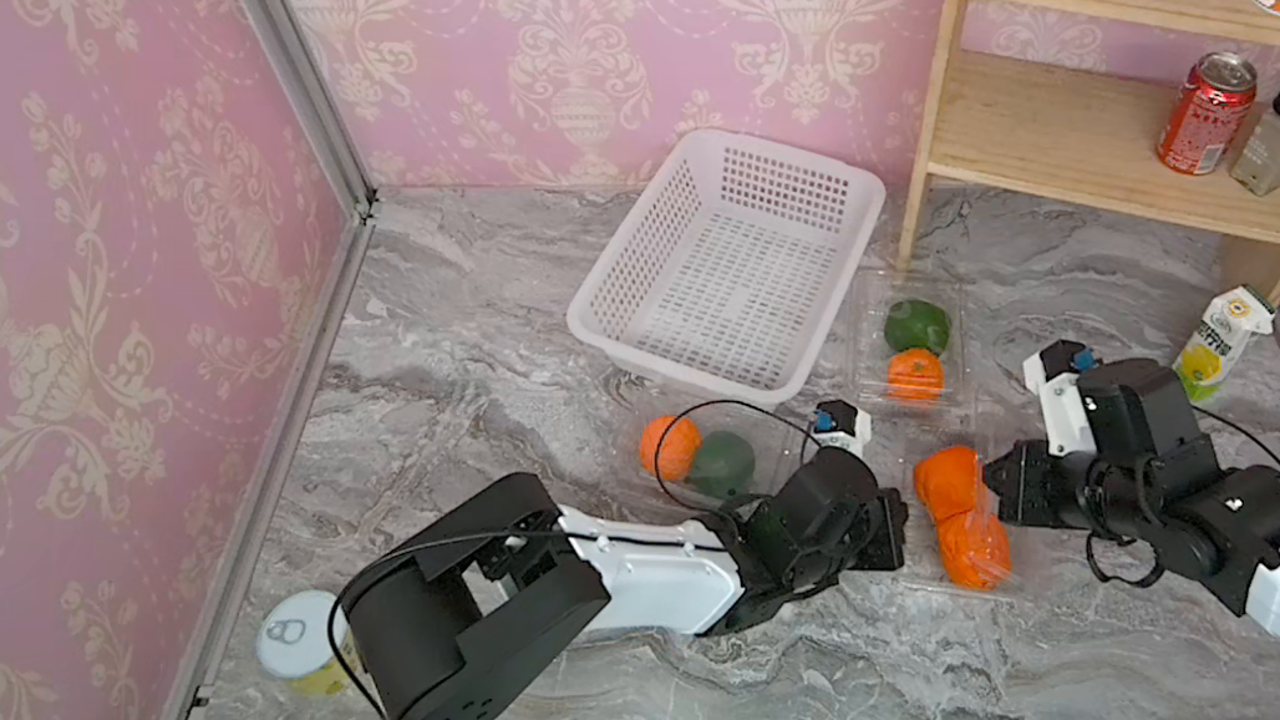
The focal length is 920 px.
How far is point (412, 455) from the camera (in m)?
0.988
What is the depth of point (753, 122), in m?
1.185
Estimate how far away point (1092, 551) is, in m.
0.706
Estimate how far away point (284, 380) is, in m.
1.098
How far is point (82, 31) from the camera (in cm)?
76.3
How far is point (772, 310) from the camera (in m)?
1.095
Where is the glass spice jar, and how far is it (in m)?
(1274, 152), 0.891 m
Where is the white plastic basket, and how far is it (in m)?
(736, 262), 1.142 m
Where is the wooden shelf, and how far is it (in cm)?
(1001, 131), 99.7 cm
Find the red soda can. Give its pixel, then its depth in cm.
(1204, 115), 88.3 cm
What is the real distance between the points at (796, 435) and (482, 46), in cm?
61.3
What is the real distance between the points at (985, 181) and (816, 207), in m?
0.250
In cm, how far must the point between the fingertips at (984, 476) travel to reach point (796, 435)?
17.2
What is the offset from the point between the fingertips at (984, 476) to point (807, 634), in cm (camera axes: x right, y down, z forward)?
-15.3, 15.9, 5.1
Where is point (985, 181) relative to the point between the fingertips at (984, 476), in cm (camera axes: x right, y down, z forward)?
3.7, -27.6, 14.4
